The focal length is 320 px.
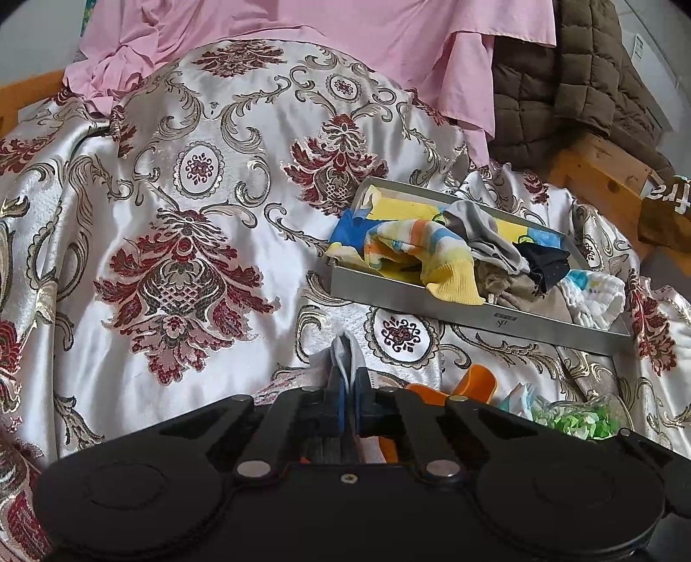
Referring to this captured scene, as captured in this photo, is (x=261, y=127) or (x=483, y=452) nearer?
(x=483, y=452)

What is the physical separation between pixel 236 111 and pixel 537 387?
0.49 meters

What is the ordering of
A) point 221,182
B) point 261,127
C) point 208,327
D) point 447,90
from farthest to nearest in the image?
1. point 447,90
2. point 261,127
3. point 221,182
4. point 208,327

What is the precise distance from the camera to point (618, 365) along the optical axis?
0.28 metres

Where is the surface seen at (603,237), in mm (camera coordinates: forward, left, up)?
(409, -422, 100)

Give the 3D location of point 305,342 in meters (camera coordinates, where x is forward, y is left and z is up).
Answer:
(0.256, 0.035, -0.035)

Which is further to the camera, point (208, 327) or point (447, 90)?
point (447, 90)

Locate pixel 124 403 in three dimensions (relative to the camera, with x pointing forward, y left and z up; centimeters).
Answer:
(15.4, 13.6, -6.3)

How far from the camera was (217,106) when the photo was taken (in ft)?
1.19

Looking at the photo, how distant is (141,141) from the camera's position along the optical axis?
32.8cm

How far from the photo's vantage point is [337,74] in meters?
0.47

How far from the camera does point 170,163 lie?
0.32 m

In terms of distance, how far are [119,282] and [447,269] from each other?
27.7 cm

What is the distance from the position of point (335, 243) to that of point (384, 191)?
209 millimetres

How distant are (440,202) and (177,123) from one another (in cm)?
40.2

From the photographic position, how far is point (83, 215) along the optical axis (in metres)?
0.19

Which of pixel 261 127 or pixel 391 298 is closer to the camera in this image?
pixel 391 298

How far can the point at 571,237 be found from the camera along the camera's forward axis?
0.44 meters

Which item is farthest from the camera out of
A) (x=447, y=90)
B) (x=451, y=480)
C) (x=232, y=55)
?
(x=447, y=90)

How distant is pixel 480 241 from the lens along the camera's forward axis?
0.30 meters

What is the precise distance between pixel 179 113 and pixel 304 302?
325 millimetres

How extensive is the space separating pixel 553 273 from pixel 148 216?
0.42 m

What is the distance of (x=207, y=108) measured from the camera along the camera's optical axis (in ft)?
1.17
